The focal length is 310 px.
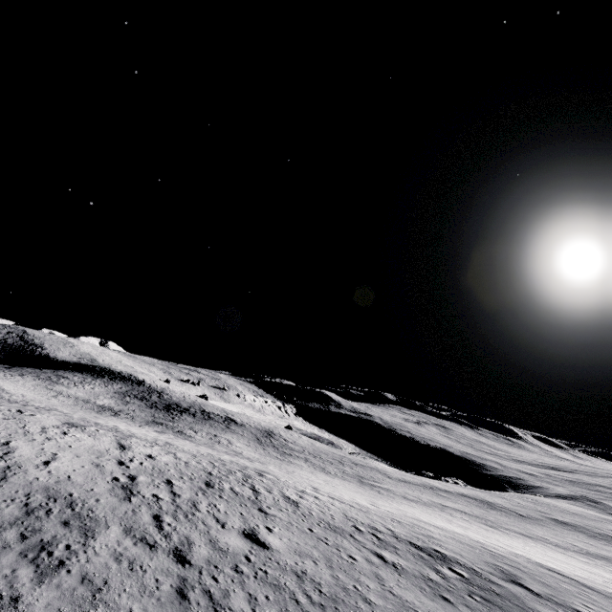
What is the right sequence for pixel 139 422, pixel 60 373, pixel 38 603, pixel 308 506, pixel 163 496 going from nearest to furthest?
pixel 38 603 → pixel 163 496 → pixel 308 506 → pixel 139 422 → pixel 60 373

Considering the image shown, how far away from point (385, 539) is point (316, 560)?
5645 millimetres

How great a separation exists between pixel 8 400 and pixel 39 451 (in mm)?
30349

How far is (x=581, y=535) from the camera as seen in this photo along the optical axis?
3912 centimetres

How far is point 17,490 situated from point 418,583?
1490 cm

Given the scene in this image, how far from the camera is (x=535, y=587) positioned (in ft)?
45.9

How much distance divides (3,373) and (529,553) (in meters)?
78.5

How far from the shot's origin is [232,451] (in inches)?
1592

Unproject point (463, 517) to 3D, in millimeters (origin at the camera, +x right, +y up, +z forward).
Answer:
(16691, -22474, 32469)

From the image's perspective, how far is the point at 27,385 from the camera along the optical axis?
50719mm

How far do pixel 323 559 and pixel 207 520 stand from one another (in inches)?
185

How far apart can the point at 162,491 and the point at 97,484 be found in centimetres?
260

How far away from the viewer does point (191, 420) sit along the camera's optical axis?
57.2 metres

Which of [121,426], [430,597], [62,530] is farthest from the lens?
[121,426]

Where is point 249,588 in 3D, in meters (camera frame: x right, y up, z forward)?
(-1.65, -8.22, 8.90)

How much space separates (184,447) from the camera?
26.2 meters

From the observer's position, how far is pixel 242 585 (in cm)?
895

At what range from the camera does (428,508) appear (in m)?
32.8

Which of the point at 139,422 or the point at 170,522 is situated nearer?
the point at 170,522

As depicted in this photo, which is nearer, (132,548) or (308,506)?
(132,548)

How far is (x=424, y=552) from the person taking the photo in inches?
580

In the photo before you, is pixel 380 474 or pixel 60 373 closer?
pixel 380 474

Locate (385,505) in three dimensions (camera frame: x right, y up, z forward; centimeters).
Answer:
(680, -1698, 2606)
